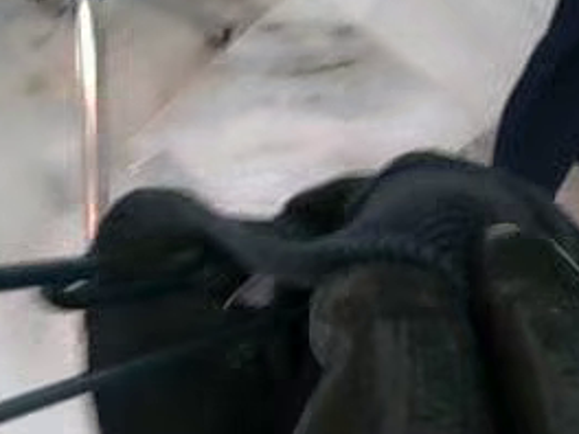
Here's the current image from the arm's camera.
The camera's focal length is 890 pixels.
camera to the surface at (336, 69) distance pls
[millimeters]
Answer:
About 1110 millimeters
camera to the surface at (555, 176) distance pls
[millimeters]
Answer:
About 757 millimeters
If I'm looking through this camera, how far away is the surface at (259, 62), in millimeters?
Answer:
About 1125 millimeters
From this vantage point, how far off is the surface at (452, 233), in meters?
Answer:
About 0.088 meters
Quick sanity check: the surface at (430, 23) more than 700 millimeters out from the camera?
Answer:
Yes
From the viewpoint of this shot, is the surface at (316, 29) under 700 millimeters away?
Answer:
No
